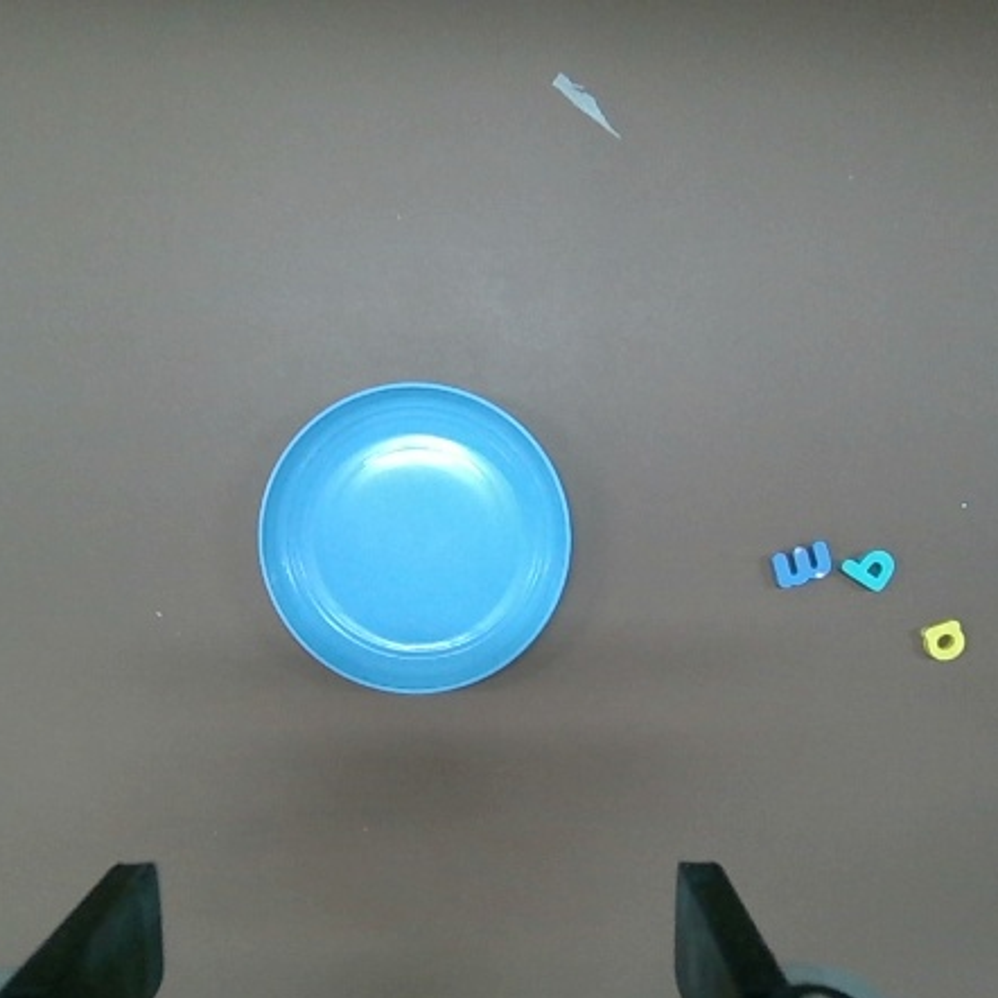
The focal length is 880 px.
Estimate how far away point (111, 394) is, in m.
0.57
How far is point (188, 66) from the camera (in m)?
0.55
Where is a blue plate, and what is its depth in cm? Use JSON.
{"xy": [416, 513], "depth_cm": 56.7}
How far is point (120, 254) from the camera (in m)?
0.56
